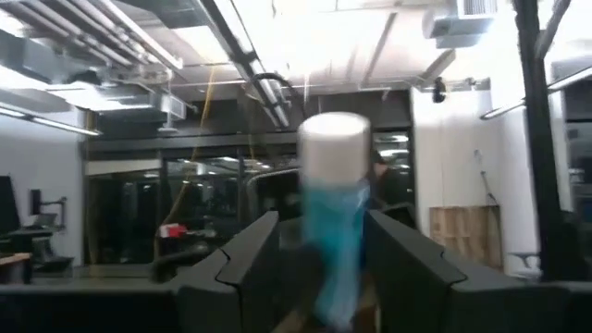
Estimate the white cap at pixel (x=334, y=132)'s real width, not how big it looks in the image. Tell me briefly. 0.024 m, roughly.
